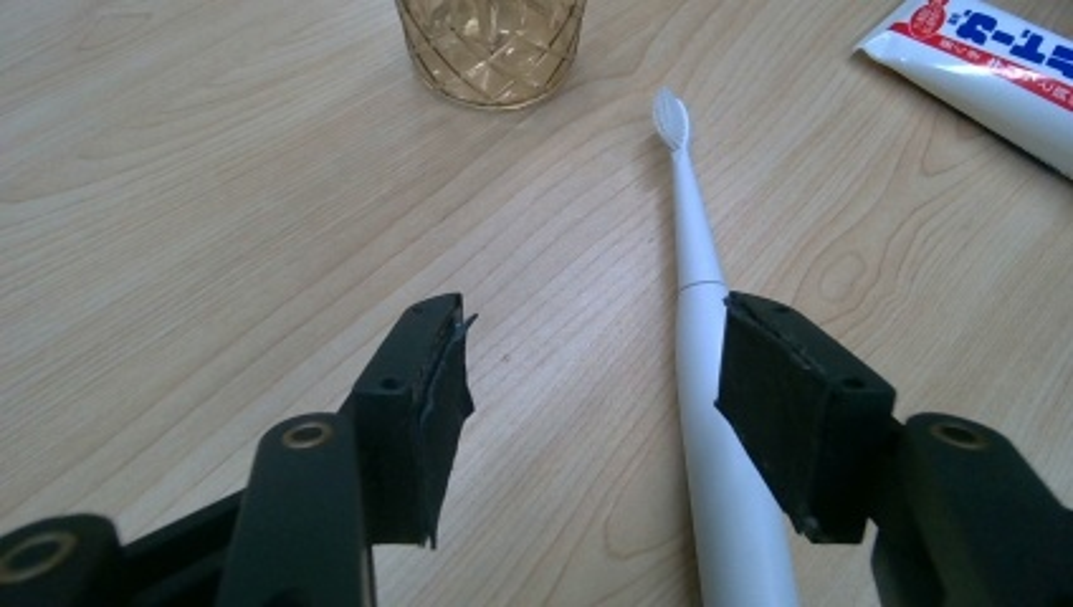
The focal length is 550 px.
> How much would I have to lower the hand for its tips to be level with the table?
7.3 centimetres
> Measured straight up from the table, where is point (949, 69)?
1.8 centimetres
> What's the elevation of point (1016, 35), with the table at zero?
2.4 centimetres
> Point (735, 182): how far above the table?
0.0 centimetres
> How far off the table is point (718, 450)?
1.8 centimetres
